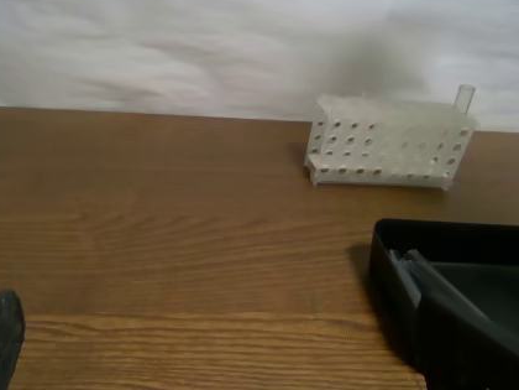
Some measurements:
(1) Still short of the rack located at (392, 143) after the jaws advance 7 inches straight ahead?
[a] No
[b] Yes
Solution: b
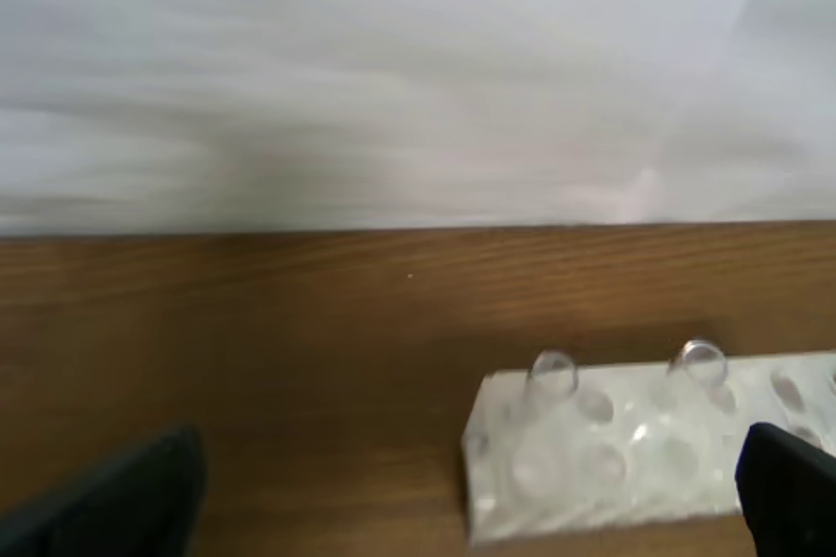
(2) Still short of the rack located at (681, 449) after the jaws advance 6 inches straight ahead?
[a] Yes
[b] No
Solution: b
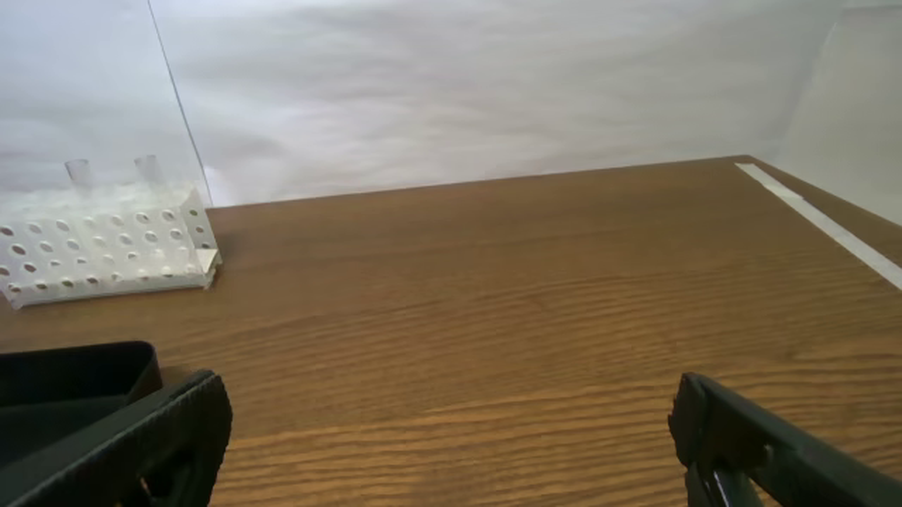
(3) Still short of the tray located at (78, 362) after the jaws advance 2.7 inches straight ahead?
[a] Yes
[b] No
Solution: a
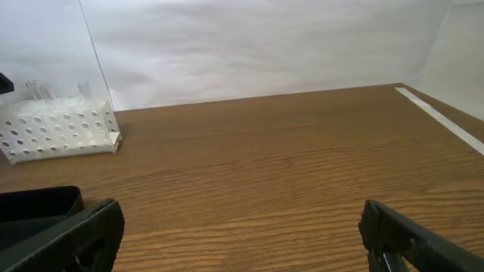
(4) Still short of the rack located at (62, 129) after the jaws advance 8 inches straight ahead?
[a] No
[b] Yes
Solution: b
